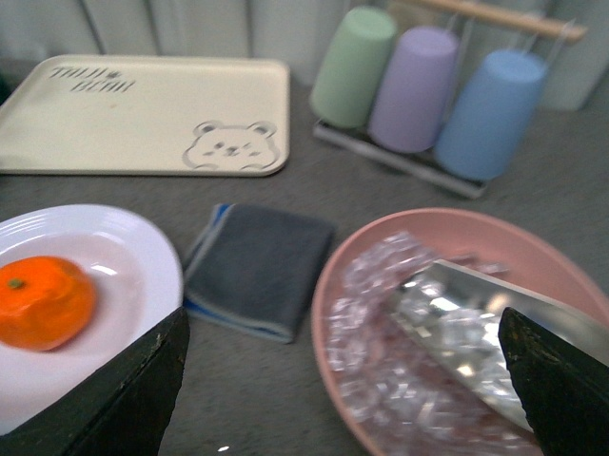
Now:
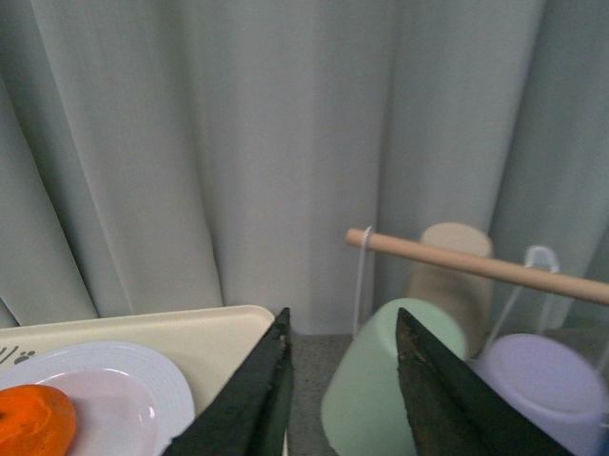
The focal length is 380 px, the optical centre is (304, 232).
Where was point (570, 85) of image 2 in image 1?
out of view
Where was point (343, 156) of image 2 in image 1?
out of view
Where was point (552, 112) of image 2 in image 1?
out of view
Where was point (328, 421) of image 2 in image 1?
[314, 90]
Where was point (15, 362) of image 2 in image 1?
[108, 76]
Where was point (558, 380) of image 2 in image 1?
[429, 40]
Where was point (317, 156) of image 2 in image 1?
out of view
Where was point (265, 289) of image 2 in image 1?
[281, 44]
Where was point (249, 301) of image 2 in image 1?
[269, 56]
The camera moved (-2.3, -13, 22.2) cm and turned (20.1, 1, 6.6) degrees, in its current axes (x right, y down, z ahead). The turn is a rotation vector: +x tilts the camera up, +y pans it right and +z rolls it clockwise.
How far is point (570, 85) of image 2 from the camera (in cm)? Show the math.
Same point in image 1: out of view, so can't triangulate
Estimated depth ~ 33.2 cm
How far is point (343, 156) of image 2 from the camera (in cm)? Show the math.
Same point in image 1: out of view, so can't triangulate
Estimated depth ~ 32.3 cm
